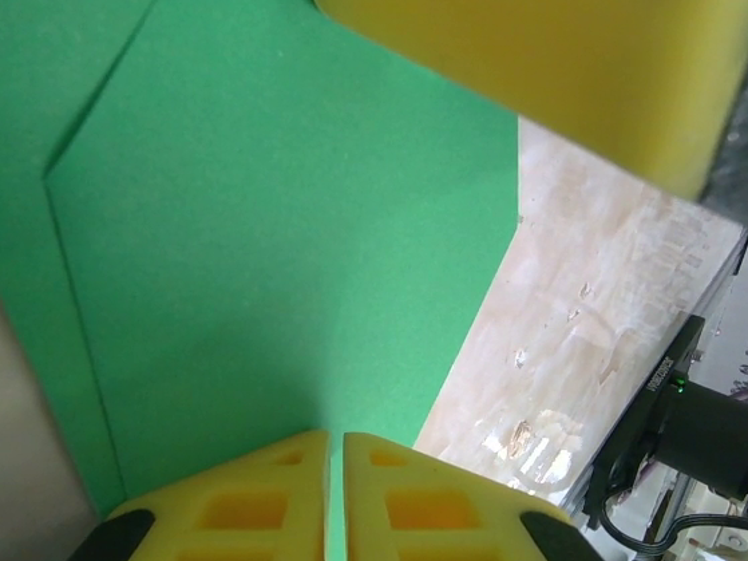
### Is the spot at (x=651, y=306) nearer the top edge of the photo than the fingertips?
yes

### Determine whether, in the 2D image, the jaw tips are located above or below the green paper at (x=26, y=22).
below

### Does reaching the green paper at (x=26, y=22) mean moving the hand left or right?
left

